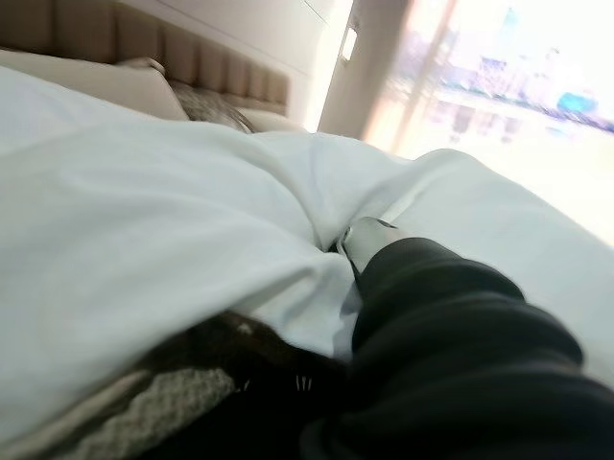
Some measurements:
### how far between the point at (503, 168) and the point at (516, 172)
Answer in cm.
It's about 10.1 cm.

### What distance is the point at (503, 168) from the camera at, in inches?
About 94.0 in.

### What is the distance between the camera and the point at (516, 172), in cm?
The camera is 235.4 cm from the point at (516, 172).

